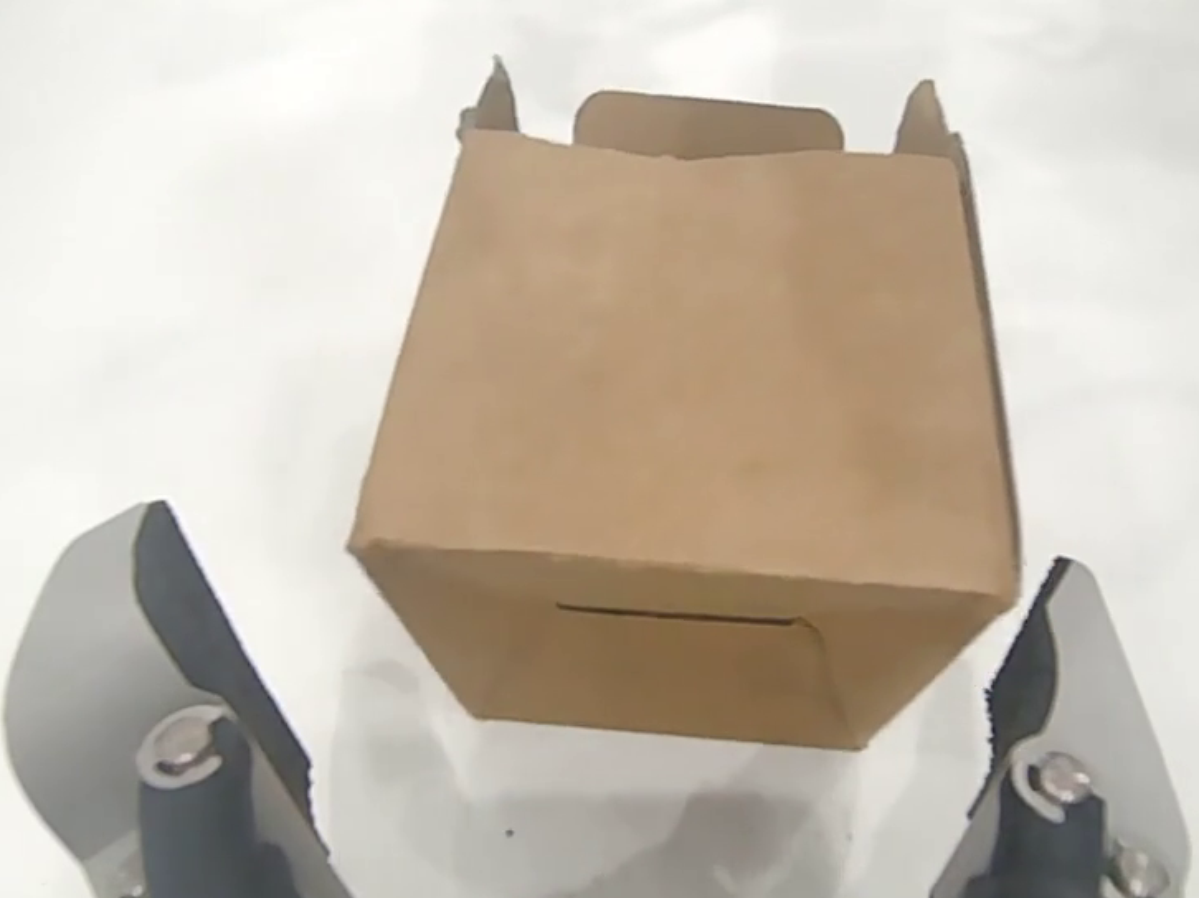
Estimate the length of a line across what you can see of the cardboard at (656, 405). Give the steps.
Physical span ≈ 8.0 cm
Opposite edges: (389, 393), (1001, 422)
Apparent span = √((1001 - 389)² + (422 - 393)²) = 613 px
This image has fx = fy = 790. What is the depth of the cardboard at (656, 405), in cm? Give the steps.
Depth = focal length · physical span / apparent span = 790 · 8.0 / 613 = 10.3 cm
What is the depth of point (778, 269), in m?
0.115
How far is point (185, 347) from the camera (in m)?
0.214
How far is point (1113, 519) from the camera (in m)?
0.184
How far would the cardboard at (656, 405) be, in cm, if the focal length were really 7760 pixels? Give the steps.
Depth = focal length · physical span / apparent span = 7760 · 8.0 / 613 = 101.3 cm
